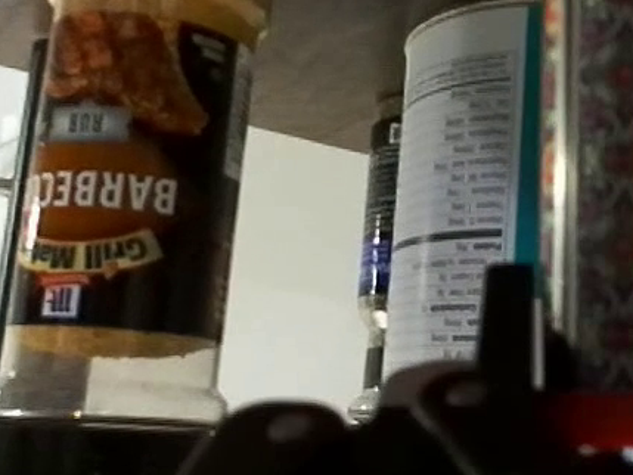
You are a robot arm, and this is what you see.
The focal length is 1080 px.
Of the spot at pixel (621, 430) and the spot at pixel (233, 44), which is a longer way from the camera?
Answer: It would be the spot at pixel (233, 44).
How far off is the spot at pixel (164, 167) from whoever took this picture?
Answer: Looks like 26.6 cm.
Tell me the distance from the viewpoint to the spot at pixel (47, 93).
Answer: Looks like 27.9 cm.
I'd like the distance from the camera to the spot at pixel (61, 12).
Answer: I'd estimate 28.4 cm.
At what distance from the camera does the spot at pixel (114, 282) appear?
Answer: The depth is 26.0 cm.
